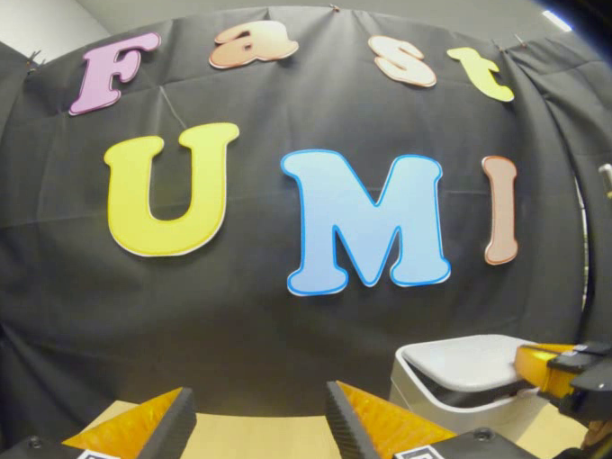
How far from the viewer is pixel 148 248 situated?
21.79 inches

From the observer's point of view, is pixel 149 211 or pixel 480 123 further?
pixel 480 123

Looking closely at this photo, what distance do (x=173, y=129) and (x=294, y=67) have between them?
0.367m

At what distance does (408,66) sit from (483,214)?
0.507 metres

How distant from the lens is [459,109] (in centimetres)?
68.9

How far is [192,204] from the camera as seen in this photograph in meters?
0.579

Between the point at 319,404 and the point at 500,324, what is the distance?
0.551 meters

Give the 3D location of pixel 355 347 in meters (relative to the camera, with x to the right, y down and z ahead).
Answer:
(0.118, 0.294, 0.587)

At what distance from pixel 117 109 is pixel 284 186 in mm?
527

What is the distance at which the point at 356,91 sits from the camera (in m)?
0.659

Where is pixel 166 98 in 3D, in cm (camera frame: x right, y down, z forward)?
(-34.3, -40.6, 62.1)

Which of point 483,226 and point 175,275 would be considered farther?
point 483,226

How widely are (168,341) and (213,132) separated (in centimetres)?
55.3

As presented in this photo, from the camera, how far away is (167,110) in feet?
2.017

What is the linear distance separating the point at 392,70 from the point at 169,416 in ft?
2.917

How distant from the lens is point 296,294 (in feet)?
1.897

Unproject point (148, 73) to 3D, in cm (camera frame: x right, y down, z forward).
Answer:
(-41.6, -53.4, 62.5)

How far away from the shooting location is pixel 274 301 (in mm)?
575

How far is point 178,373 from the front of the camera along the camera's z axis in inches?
21.28

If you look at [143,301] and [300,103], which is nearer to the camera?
[143,301]

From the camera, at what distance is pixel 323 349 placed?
58.1cm
